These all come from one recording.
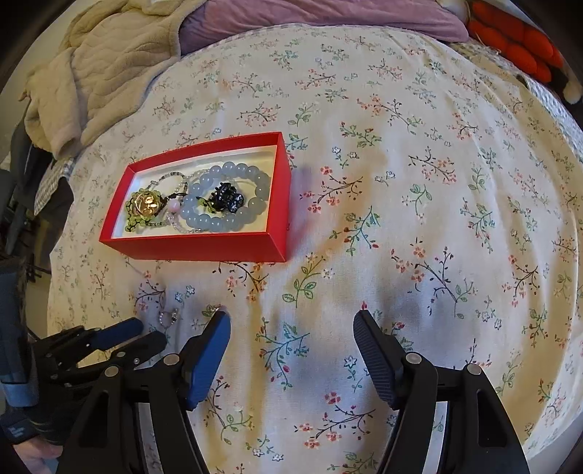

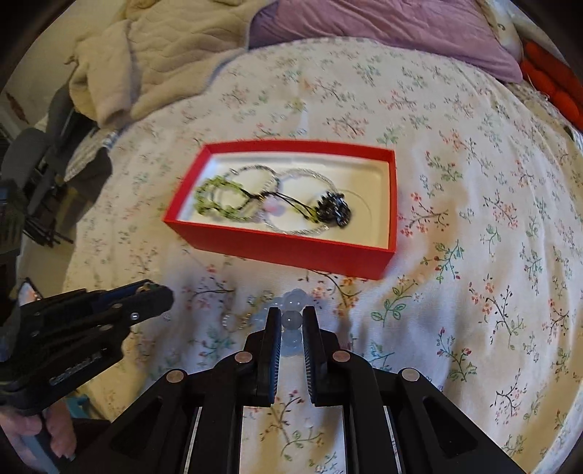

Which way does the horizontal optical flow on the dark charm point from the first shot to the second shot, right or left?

right

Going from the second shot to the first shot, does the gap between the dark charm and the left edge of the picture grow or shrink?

shrink

